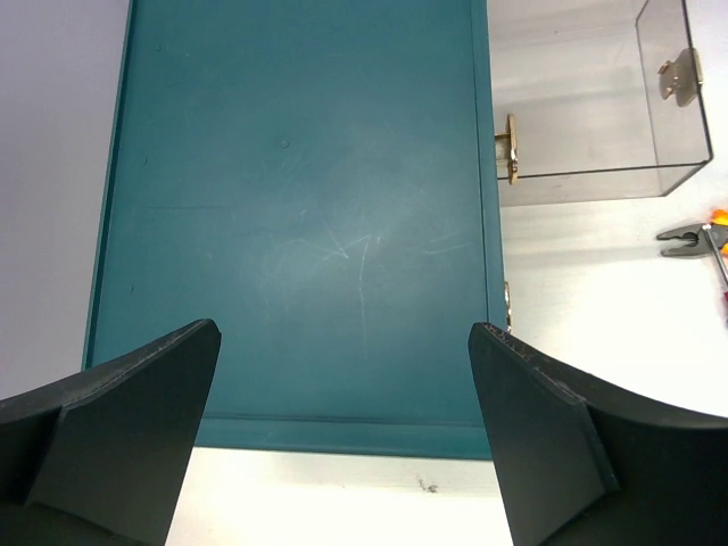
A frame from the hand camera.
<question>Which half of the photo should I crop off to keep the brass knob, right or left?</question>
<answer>Left</answer>
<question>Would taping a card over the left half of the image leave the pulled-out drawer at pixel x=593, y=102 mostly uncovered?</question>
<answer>Yes</answer>
